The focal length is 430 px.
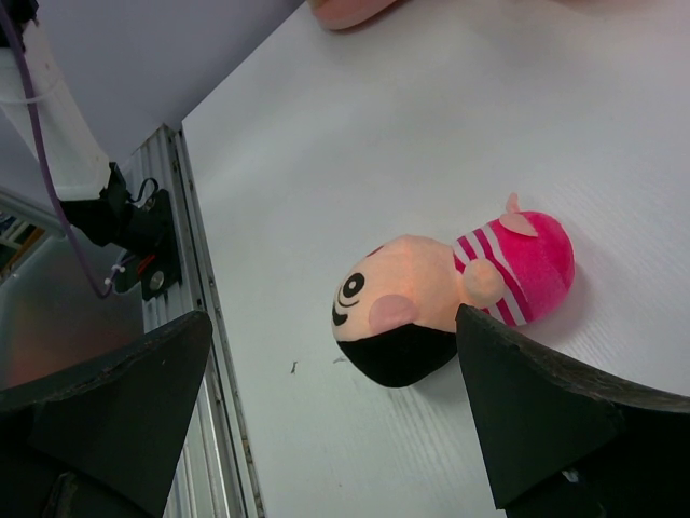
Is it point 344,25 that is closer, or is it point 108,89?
point 344,25

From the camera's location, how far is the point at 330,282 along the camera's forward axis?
1.413 feet

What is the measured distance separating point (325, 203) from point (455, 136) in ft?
0.513

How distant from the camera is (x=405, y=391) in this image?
34.1 centimetres

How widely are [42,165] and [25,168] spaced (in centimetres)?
40.5

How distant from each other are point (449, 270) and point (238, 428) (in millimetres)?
273

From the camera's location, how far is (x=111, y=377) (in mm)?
87

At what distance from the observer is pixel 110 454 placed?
8.6cm

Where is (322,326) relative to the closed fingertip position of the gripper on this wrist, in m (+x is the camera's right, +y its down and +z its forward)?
(-0.018, 0.043, 0.264)

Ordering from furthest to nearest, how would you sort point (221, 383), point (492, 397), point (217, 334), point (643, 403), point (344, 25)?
point (344, 25), point (217, 334), point (221, 383), point (492, 397), point (643, 403)

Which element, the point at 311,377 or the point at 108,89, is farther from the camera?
the point at 108,89

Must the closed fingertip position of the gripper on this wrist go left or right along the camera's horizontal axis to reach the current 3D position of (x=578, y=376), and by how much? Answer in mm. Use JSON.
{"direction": "right", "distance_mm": 51}

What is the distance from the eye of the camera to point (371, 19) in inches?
22.81

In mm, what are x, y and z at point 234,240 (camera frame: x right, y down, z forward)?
(-144, -28, 545)

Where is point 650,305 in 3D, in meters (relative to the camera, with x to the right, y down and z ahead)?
(0.198, 0.029, 0.275)

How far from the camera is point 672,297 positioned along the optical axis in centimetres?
27.0

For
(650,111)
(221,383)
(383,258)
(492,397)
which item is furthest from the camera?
(221,383)

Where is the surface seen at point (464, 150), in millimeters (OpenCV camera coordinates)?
(112, -107, 407)

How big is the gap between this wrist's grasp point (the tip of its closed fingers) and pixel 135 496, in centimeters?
7.7

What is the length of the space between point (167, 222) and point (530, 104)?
50.9 cm

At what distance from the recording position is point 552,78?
1.267ft

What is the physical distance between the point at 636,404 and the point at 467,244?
0.233 meters

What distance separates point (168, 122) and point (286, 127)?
0.349 m

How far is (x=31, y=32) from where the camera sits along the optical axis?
37.7cm

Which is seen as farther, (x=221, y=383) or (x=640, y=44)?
(x=221, y=383)

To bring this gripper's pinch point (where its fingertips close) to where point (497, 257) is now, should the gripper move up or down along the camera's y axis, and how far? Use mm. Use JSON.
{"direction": "up", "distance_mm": 22}

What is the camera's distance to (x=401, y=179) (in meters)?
0.434
